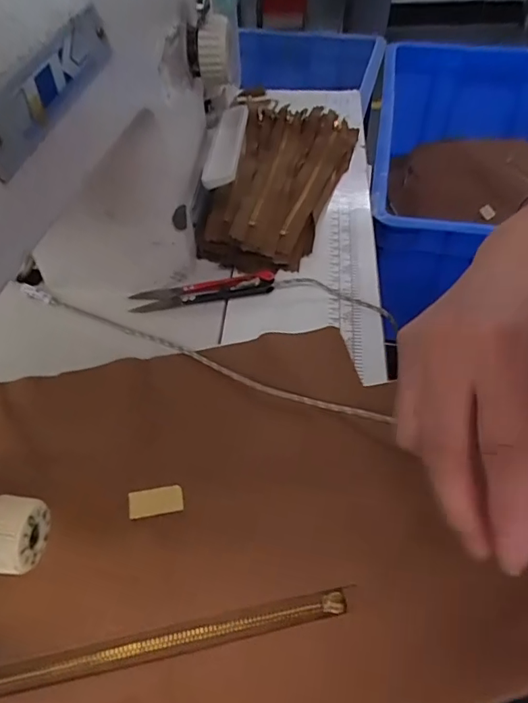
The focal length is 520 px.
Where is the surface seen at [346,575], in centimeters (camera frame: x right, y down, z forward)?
(3.9, 10.7, 24.8)

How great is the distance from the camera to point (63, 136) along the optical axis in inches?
7.70

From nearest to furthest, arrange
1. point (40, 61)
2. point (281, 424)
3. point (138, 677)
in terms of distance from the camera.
point (40, 61), point (138, 677), point (281, 424)

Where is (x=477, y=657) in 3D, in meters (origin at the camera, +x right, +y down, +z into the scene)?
(0.082, 0.119, 0.201)

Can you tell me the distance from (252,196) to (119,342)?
160 millimetres

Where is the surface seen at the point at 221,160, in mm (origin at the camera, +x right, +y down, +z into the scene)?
(-30, -137, 372)

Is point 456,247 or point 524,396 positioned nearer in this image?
point 524,396

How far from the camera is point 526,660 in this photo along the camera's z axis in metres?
0.19

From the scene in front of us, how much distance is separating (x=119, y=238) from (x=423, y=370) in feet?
0.74

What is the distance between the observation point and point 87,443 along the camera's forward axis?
0.30m

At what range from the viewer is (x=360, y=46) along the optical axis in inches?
36.04

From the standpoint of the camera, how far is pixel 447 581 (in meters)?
0.23

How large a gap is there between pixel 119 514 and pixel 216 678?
9.3 centimetres

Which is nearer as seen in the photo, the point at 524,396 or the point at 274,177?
the point at 524,396

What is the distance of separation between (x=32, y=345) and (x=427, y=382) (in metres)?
0.27

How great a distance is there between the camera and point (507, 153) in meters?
0.84

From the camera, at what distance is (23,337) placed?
0.36 meters

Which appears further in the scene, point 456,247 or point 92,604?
point 456,247

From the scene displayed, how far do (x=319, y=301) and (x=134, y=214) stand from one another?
0.464 ft

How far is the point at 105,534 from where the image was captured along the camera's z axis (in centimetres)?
26.1

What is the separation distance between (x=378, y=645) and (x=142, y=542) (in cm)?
12.0

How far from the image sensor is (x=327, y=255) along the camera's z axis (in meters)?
0.42

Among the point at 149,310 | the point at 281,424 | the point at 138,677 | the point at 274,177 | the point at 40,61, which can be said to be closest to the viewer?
the point at 40,61
